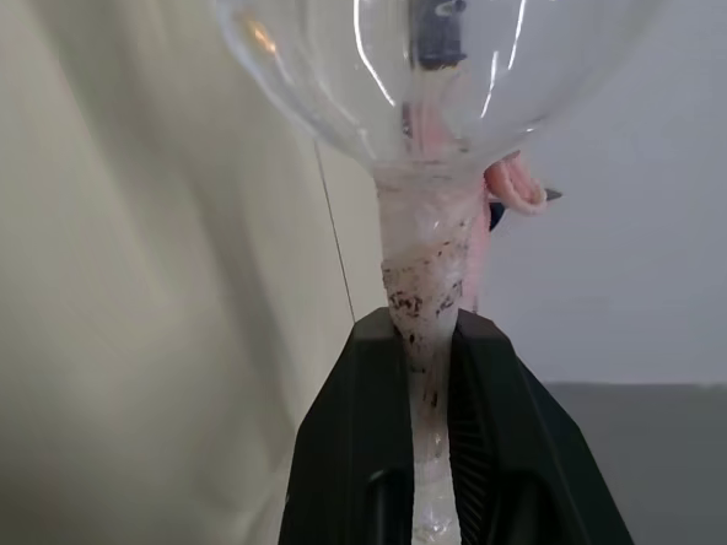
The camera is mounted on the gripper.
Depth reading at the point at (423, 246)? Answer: 7.2 cm
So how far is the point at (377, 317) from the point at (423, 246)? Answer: 1.7 cm
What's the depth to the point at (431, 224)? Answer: 7.2 cm
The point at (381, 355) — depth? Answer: 7.3 cm
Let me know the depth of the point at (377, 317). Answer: 8.3 cm
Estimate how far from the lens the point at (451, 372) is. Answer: 8.0 cm
